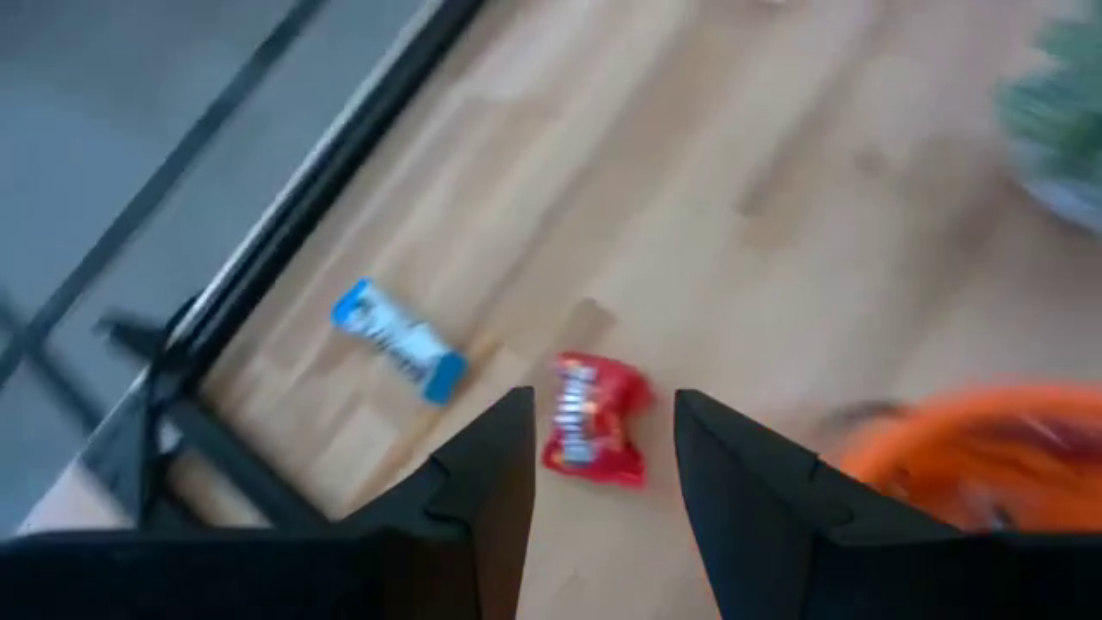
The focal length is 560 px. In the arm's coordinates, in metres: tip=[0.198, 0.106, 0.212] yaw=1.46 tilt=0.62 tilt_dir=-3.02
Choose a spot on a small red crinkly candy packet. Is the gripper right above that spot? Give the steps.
Small red crinkly candy packet: pixel (594, 414)
Where the gripper would land: (638, 443)
Gap right in the picture ≈ -0.022 m
Gap up in the picture ≈ 0.015 m
Picture right, in the arm's axes = (cos(yaw), sin(yaw)) = (cos(1.46), sin(1.46)) = (0.111, 0.994)
Picture up, in the arm's axes = (-sin(yaw), cos(yaw)) = (-0.994, 0.111)
Move = gap right × picture right + gap up × picture up = -0.022 × (0.111, 0.994) + 0.015 × (-0.994, 0.111) = (-0.017, -0.020) m
Target = tip + move = (0.198, 0.106) + (-0.017, -0.020) = (0.181, 0.086) m
Distance to move = √((-0.017)² + (-0.020)²) = 0.026 m
Lined up (within 0.02 m)? 0.026 ≥ 0.02, so no
